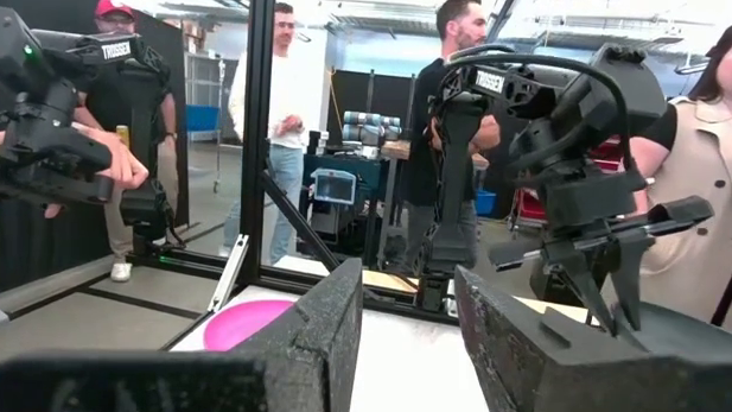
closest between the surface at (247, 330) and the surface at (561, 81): The surface at (561, 81)
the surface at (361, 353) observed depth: 23.9 in
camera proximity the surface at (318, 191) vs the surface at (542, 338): The surface at (542, 338)
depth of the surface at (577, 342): 2.4 in
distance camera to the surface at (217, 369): 1.4 in
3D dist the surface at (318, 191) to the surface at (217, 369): 129.8 in
